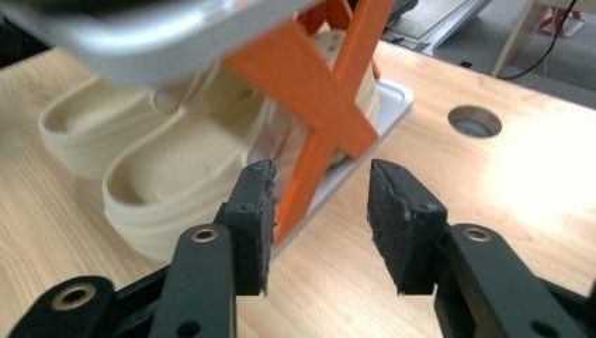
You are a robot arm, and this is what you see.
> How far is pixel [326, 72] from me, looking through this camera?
15.9cm
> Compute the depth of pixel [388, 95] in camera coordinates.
32.5cm
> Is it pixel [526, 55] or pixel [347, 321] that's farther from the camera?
pixel [526, 55]
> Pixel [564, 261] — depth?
20.9cm
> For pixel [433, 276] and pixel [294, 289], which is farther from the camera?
pixel [294, 289]
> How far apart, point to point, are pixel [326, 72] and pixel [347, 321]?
15.3cm
